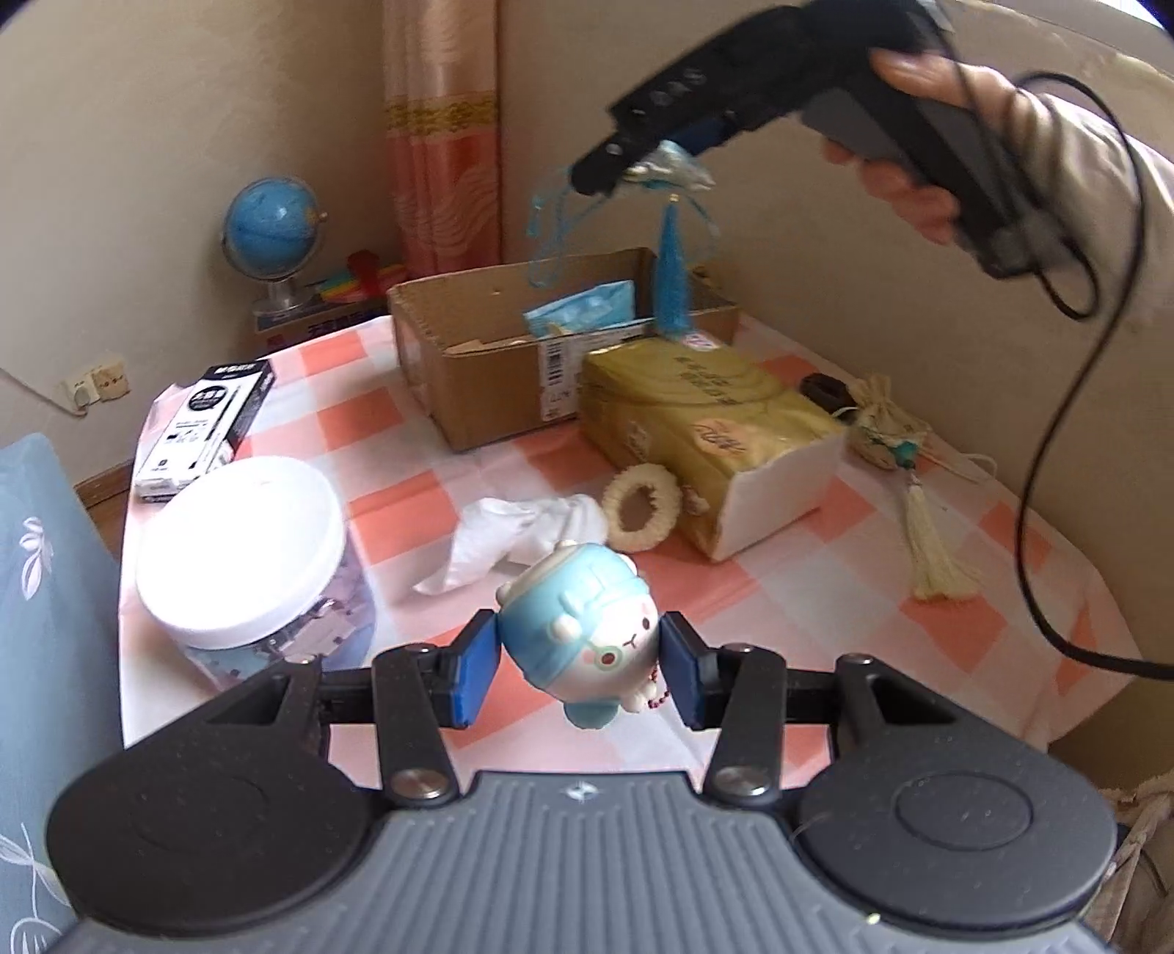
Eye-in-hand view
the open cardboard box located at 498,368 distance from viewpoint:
31 cm
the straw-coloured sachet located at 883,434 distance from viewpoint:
33 cm
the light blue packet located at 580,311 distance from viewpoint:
39 cm
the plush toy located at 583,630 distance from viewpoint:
14 cm
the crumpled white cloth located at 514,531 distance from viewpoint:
25 cm
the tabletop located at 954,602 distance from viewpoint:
25 cm
